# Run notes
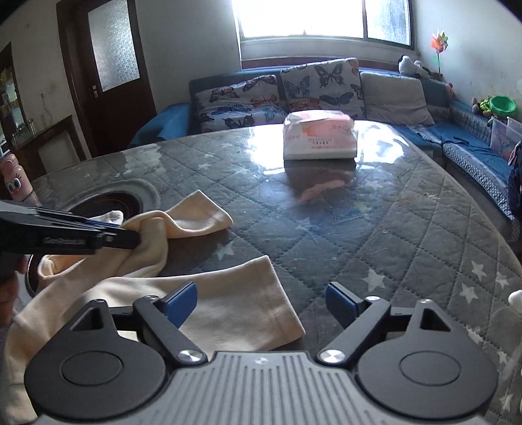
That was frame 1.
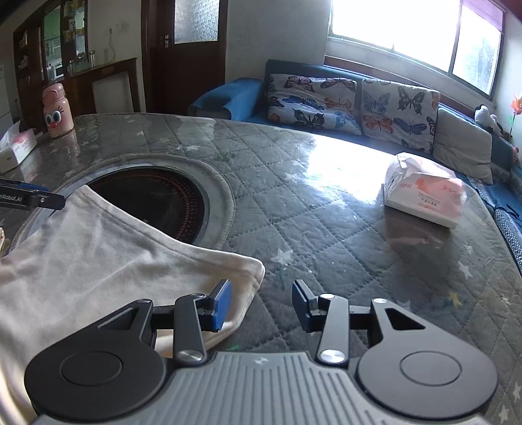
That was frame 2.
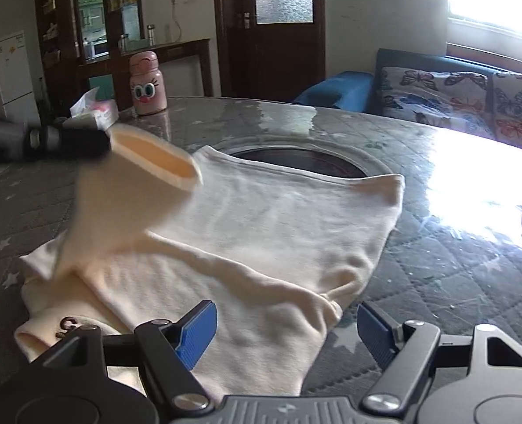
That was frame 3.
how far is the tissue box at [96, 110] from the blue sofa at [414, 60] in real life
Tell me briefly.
approx 1696 millimeters
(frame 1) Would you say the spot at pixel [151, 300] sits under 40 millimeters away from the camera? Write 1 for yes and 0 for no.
0
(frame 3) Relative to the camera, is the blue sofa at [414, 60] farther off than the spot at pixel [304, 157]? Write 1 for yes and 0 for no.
1
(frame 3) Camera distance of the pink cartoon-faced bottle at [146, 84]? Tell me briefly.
Depth: 687 millimeters.
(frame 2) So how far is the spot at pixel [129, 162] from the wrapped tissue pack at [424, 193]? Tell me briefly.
Roughly 443 millimeters.
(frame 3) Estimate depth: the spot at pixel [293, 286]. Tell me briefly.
The camera is 212 millimeters from the spot at pixel [293, 286].
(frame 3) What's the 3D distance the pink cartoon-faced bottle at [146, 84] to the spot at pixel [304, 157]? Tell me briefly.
The distance is about 464 millimeters.
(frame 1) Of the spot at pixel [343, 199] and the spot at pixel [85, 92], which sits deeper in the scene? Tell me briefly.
My answer is the spot at pixel [85, 92].
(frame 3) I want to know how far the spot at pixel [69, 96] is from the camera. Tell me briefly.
I'd say 3630 millimeters.
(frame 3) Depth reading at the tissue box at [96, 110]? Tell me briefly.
Roughly 612 millimeters from the viewpoint.
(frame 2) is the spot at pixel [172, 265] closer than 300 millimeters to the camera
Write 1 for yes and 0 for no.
1
